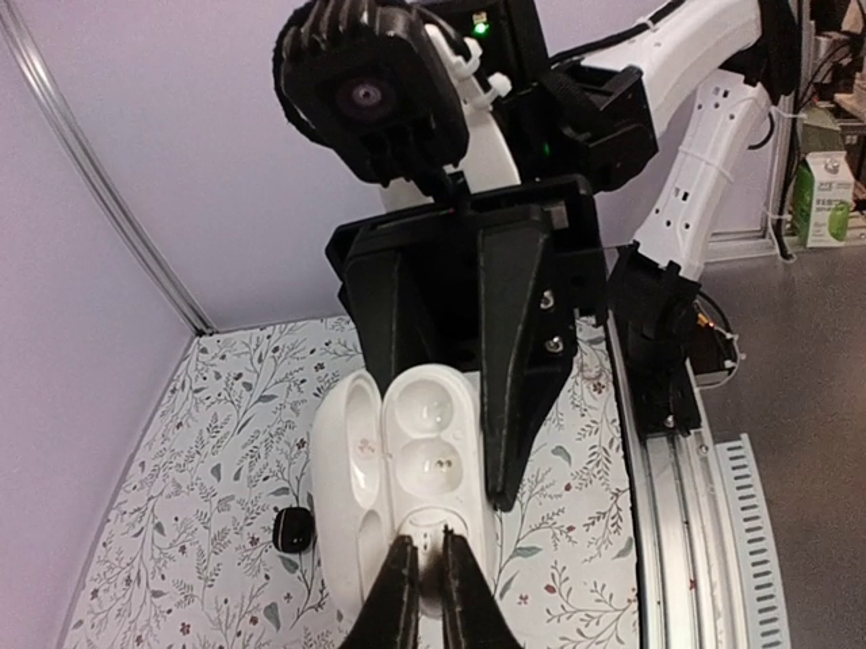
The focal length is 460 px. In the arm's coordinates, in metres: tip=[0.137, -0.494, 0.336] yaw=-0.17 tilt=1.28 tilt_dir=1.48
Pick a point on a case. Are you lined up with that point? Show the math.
Case: at (433, 453)
Where the gripper would land if it went straight down: below the image
Offset right in the image ≈ 0.001 m
Offset up in the image ≈ 0.023 m
Image right, in the arm's axes = (cos(yaw), sin(yaw)) = (cos(-0.17), sin(-0.17)) = (0.986, -0.169)
Image up, in the arm's axes = (-sin(yaw), cos(yaw)) = (0.169, 0.986)
Move = offset right · image right + offset up · image up = 0.001 · (0.986, -0.169) + 0.023 · (0.169, 0.986) = (0.005, 0.023) m
Goal = tip + move = (0.137, -0.494) + (0.005, 0.023) = (0.142, -0.471) m
Distance to move = √(0.005² + 0.023²) = 0.024 m
Lined up (within 0.02 m)? 0.024 ≥ 0.02, so no
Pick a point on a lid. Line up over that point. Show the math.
Lid: at (345, 468)
Where the gripper would land if it went straight down: below the image
Offset right in the image ≈ -0.016 m
Offset up in the image ≈ 0.015 m
Image right, in the arm's axes = (cos(yaw), sin(yaw)) = (cos(-0.17), sin(-0.17)) = (0.986, -0.169)
Image up, in the arm's axes = (-sin(yaw), cos(yaw)) = (0.169, 0.986)
Move = offset right · image right + offset up · image up = -0.016 · (0.986, -0.169) + 0.015 · (0.169, 0.986) = (-0.013, 0.017) m
Goal = tip + move = (0.137, -0.494) + (-0.013, 0.017) = (0.124, -0.477) m
Distance to move = √((-0.013)² + 0.017²) = 0.021 m
Lined up already (within 0.02 m)? 0.021 ≥ 0.02, so no
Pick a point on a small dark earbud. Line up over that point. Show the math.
Small dark earbud: at (292, 530)
Where the gripper would land if it went straight down: below the image
Offset right in the image ≈ -0.236 m
Offset up in the image ≈ 0.138 m
Image right, in the arm's axes = (cos(yaw), sin(yaw)) = (cos(-0.17), sin(-0.17)) = (0.986, -0.169)
Image up, in the arm's axes = (-sin(yaw), cos(yaw)) = (0.169, 0.986)
Move = offset right · image right + offset up · image up = -0.236 · (0.986, -0.169) + 0.138 · (0.169, 0.986) = (-0.209, 0.176) m
Goal = tip + move = (0.137, -0.494) + (-0.209, 0.176) = (-0.072, -0.318) m
Distance to move = √((-0.209)² + 0.176²) = 0.273 m
Lined up already (within 0.02 m)? 0.273 ≥ 0.02, so no
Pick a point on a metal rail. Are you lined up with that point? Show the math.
Metal rail: at (677, 514)
Where the gripper would land if it went straight down: below the image
Offset right in the image ≈ 0.149 m
Offset up in the image ≈ 0.109 m
Image right, in the arm's axes = (cos(yaw), sin(yaw)) = (cos(-0.17), sin(-0.17)) = (0.986, -0.169)
Image up, in the arm's axes = (-sin(yaw), cos(yaw)) = (0.169, 0.986)
Move = offset right · image right + offset up · image up = 0.149 · (0.986, -0.169) + 0.109 · (0.169, 0.986) = (0.165, 0.082) m
Goal = tip + move = (0.137, -0.494) + (0.165, 0.082) = (0.302, -0.412) m
Distance to move = √(0.165² + 0.082²) = 0.184 m
Lined up (within 0.02 m)? 0.184 ≥ 0.02, so no
